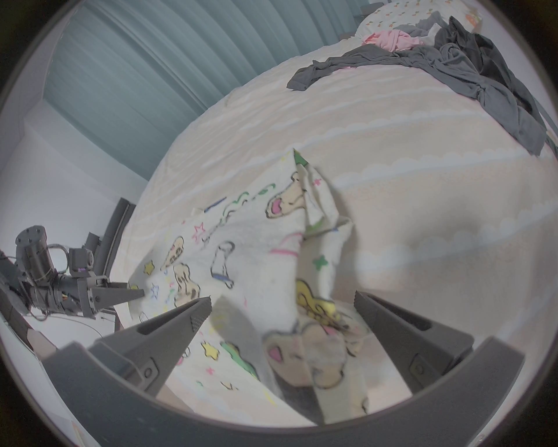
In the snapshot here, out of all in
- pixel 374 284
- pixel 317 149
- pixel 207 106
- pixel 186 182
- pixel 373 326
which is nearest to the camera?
pixel 373 326

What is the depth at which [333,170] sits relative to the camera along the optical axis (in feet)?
0.474

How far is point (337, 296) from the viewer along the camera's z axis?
0.098 m

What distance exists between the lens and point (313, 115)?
206 millimetres

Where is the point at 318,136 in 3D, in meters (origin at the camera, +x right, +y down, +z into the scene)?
(0.052, -0.114, 0.177)

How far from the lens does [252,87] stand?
563mm

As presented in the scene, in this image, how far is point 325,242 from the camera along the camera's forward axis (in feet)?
0.308

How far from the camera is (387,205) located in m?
0.105

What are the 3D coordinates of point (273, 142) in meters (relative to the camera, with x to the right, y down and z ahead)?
(-0.008, -0.129, 0.220)

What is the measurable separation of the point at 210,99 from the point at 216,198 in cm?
151.5

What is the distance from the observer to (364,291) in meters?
0.090

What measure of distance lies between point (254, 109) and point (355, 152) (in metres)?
0.350

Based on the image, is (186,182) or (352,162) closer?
(352,162)

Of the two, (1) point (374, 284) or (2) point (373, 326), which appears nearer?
(2) point (373, 326)

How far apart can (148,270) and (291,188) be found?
0.231m

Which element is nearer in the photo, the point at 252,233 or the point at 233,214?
the point at 252,233

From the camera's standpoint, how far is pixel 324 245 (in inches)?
3.68

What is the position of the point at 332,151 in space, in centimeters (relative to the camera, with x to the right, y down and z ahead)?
(6.1, -8.2, 15.6)

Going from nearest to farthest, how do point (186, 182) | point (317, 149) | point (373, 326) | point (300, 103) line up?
point (373, 326) < point (317, 149) < point (300, 103) < point (186, 182)

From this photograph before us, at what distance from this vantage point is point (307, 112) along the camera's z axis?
218 mm

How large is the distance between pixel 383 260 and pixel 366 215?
0.038m

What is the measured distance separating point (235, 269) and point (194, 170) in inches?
14.54

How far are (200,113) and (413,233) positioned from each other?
70.74 inches
